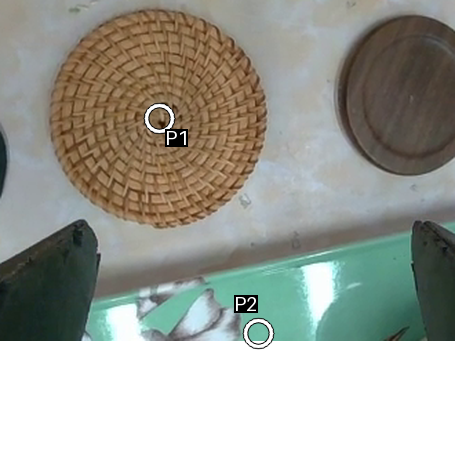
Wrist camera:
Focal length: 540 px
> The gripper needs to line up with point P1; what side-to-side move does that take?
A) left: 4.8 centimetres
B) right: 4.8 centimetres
A) left: 4.8 centimetres
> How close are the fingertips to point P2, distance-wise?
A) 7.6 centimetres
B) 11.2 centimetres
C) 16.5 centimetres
C) 16.5 centimetres
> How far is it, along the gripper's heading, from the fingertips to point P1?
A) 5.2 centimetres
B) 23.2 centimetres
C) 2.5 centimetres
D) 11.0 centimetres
D) 11.0 centimetres
